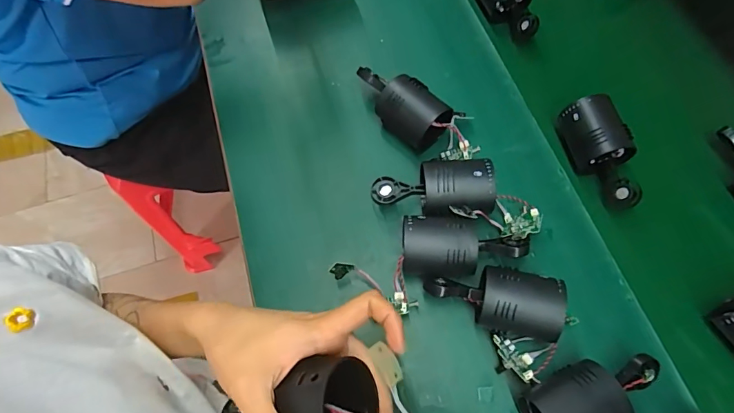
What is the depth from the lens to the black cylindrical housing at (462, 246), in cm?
39.7
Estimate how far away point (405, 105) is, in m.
0.440
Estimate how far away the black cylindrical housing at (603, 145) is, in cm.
44.1
